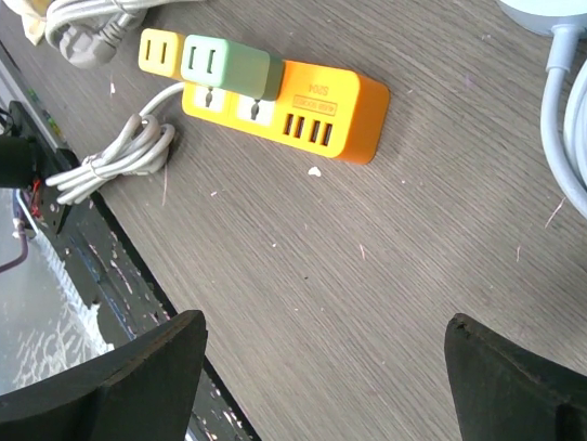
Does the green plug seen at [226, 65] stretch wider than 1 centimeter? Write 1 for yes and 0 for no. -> 1
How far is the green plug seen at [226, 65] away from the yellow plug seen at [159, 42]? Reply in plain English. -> Roughly 6.6 centimeters.
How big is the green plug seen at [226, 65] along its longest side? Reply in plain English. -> close to 5.7 centimeters
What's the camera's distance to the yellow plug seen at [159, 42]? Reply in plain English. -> Somewhere near 28.5 centimeters.
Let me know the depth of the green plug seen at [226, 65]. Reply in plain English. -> Approximately 25.2 centimeters.
